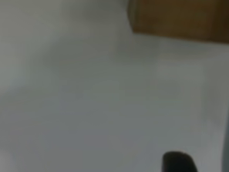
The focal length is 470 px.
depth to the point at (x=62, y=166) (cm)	17.9
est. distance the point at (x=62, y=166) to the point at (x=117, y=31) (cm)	5.6
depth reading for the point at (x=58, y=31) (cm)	16.3
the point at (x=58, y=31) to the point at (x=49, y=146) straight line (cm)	4.4
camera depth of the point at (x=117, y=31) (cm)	16.4
